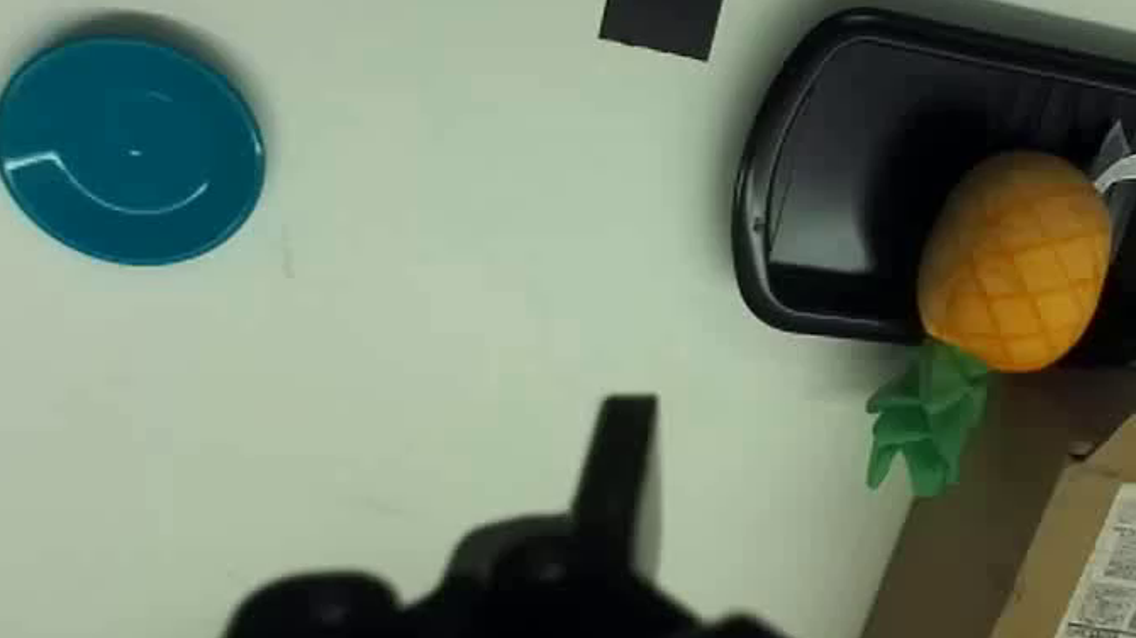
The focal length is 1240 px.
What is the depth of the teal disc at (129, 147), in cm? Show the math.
Real span ≈ 9.8 cm
Edges: (71, 248), (187, 48)
Span in pixels = sqrt((187 - 71)^2 + (248 - 48)^2) = 231 px
Distance = focal length * real span / span in pixels = 1240 * 9.8 / 231 = 52.6 cm
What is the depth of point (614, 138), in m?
0.56
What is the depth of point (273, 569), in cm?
60.3
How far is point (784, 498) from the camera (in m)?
0.66
